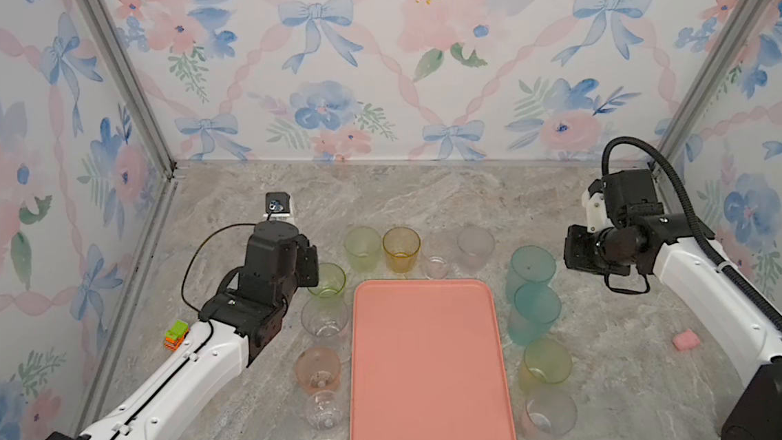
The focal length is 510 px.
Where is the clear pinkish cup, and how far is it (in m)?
(549, 414), 0.865 m
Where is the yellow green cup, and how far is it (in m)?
(551, 363), 0.837 m
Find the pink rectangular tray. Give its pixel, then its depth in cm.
(431, 412), 85.6 cm
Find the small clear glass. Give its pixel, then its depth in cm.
(324, 412), 86.8 cm
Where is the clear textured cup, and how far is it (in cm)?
(476, 245), 100.0 cm
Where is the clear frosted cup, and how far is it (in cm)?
(438, 259), 106.1 cm
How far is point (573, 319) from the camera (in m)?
0.99
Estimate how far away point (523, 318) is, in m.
0.86
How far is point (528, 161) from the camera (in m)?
1.29
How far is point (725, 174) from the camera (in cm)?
105.4
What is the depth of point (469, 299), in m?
1.00
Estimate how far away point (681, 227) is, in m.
0.61
